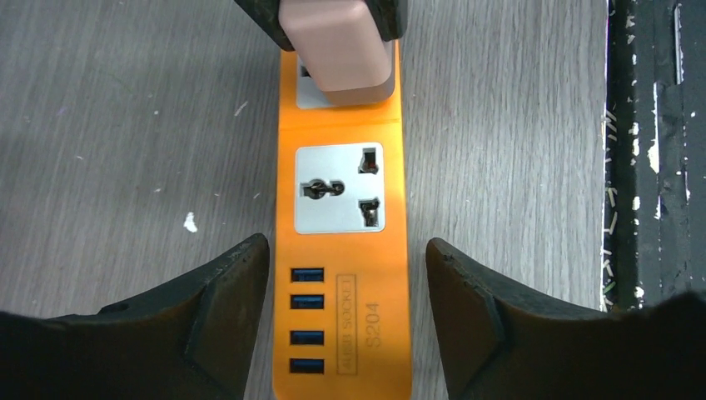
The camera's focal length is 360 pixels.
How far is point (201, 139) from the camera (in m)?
0.190
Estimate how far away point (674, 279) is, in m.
0.143
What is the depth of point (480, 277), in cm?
9.6
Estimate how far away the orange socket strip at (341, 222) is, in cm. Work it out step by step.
True size ≈ 4.7 cm
Edge pixels: (276, 222), (405, 222)
Size in pixels = 405 - 276 = 129 px
Depth = focal length · true size / size in pixels = 360 · 4.7 / 129 = 13.1 cm
